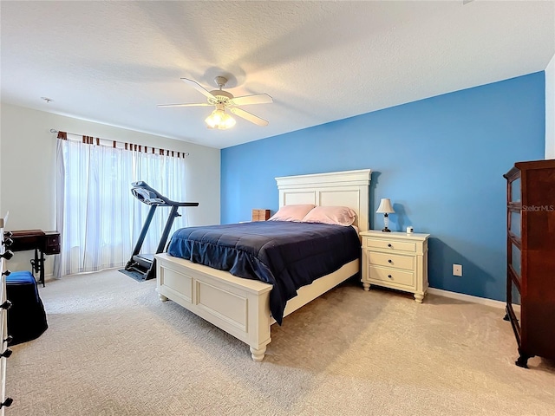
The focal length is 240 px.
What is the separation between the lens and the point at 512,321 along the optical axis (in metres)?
1.94

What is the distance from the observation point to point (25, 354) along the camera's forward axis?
172cm

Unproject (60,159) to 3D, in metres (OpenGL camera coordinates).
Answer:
(-3.19, 0.72, -3.49)

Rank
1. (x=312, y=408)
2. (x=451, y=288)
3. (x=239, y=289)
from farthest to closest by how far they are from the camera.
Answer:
1. (x=451, y=288)
2. (x=239, y=289)
3. (x=312, y=408)

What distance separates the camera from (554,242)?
4.98 ft

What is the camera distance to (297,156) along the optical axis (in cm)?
432

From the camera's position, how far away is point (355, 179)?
3.48m

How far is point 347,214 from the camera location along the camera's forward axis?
3.37 meters

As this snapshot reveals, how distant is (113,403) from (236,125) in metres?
3.66

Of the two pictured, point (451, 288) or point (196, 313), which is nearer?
point (196, 313)

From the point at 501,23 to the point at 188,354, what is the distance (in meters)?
3.34

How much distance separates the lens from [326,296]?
9.41ft

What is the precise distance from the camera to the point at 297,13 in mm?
1632

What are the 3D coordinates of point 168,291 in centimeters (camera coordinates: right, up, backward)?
(-116, -89, -254)

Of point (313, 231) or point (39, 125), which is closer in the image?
point (313, 231)

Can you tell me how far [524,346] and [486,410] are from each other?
0.64 m

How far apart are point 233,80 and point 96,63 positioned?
1249 mm

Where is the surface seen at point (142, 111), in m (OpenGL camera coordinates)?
(-1.91, 1.37, -3.36)

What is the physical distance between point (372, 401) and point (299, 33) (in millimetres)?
2504

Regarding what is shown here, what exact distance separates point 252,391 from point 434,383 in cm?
111

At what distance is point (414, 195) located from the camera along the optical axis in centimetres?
310

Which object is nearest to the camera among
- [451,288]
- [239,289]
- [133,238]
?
[239,289]

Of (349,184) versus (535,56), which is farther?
(349,184)
